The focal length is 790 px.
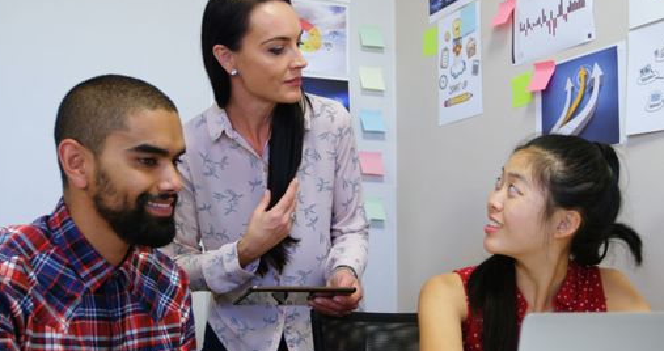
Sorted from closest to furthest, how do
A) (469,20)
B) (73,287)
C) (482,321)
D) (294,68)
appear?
(73,287)
(482,321)
(294,68)
(469,20)

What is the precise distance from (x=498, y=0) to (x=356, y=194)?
66 centimetres

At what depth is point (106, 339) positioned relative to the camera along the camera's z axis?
112 centimetres

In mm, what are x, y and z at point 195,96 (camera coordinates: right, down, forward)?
(-391, -228, 2260)

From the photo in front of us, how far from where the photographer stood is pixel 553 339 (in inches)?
28.0

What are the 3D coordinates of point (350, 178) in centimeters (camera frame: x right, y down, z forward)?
(4, 1, 173)

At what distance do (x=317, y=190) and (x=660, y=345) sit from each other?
1.00 metres

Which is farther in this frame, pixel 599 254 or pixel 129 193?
pixel 599 254

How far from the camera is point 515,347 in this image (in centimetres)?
132

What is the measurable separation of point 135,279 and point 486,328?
59 cm

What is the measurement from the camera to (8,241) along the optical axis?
106cm

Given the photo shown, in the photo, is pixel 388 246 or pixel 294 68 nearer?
pixel 294 68

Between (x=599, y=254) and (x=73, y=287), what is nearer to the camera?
(x=73, y=287)

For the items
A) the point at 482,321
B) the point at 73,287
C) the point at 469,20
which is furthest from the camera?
the point at 469,20

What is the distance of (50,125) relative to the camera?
2.08 metres

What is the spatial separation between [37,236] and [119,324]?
6.9 inches

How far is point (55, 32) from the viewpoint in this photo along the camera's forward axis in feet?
6.87

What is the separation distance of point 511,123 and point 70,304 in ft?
3.89

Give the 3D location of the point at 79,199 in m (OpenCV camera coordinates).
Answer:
(-0.37, 0.04, 1.16)

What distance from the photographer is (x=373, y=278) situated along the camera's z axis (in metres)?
2.40

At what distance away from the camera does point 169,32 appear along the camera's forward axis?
2233 mm

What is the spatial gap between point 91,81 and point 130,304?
0.36m

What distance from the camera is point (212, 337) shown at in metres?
1.62
